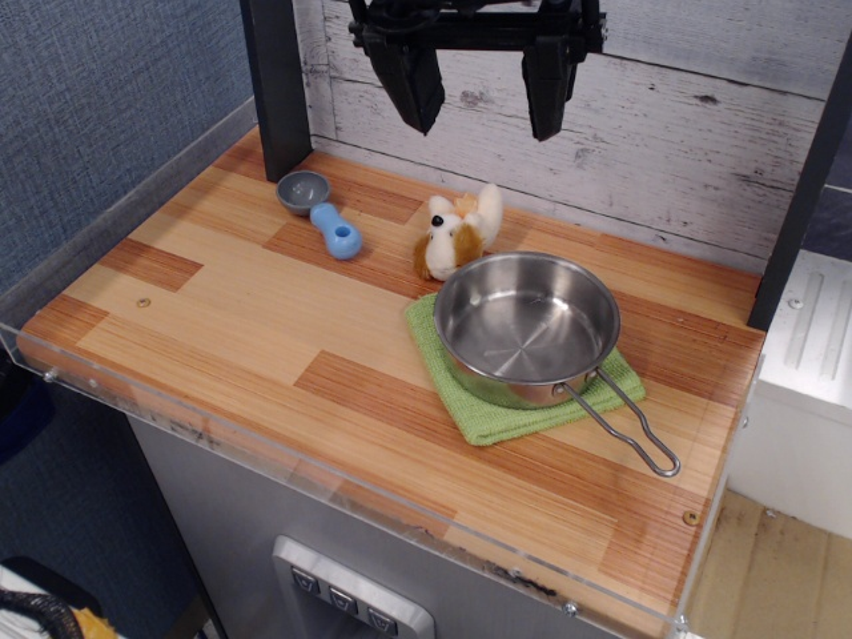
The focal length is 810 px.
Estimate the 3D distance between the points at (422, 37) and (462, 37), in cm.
1.7
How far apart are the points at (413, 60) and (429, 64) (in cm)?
1.6
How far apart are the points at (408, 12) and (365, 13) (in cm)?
1.7
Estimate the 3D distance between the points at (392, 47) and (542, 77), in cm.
6.0
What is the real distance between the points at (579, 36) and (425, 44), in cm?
6.2
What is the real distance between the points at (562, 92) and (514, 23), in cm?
3.1
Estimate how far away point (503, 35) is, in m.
0.30
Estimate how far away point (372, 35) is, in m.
0.31
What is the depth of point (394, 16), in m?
0.31
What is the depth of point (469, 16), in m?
0.31
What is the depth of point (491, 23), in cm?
30.2
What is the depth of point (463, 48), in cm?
31.2
